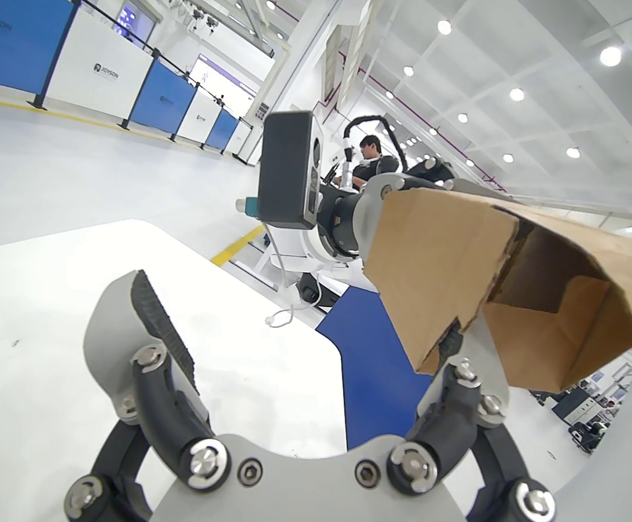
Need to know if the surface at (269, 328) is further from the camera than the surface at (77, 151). No.
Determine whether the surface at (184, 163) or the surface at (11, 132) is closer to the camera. surface at (11, 132)
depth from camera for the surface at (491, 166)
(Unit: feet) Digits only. 22.7
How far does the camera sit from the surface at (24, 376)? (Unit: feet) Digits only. 0.8
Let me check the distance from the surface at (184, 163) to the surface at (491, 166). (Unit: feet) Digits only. 22.6
